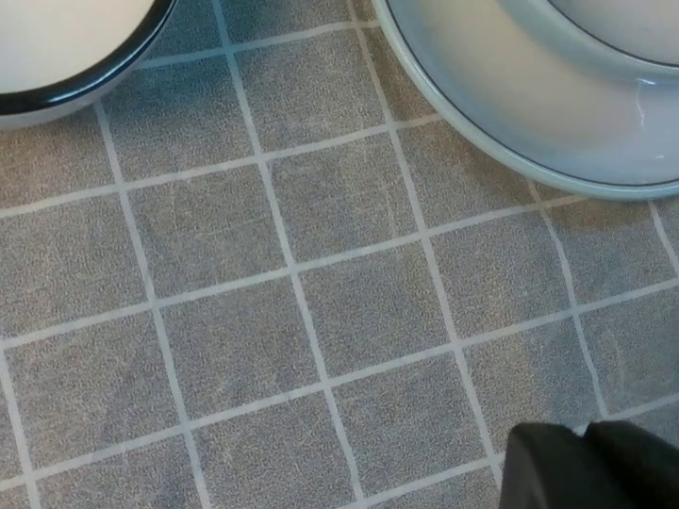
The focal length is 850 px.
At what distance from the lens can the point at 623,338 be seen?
1.044ft

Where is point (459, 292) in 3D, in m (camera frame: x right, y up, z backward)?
(0.041, -0.013, -0.299)

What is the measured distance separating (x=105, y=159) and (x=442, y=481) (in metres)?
0.151

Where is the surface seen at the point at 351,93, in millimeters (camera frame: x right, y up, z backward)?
(4, 56, -299)

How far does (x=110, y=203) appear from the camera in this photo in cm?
26.3

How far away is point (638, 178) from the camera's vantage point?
0.317 meters

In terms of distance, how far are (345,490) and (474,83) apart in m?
0.144

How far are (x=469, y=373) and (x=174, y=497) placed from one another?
10.7cm

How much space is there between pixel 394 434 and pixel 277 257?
0.069 meters

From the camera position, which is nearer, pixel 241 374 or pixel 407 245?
pixel 241 374

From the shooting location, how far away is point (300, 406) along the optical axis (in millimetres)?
272

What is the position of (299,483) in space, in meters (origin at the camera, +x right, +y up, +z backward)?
(-0.013, -0.072, -0.266)

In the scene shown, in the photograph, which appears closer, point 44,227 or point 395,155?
point 44,227

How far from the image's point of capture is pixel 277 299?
276 millimetres

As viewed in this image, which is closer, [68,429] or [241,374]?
[68,429]

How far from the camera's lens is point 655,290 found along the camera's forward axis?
1.073ft

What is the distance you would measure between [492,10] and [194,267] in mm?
134

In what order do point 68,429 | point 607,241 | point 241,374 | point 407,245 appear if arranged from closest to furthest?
point 68,429 < point 241,374 < point 407,245 < point 607,241

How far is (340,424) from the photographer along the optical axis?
10.83 inches

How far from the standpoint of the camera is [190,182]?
0.274 meters

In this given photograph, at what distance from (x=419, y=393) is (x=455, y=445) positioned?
0.069 ft

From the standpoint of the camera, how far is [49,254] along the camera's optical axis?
0.253 meters

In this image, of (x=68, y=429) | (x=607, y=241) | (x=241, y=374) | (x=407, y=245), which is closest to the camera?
(x=68, y=429)
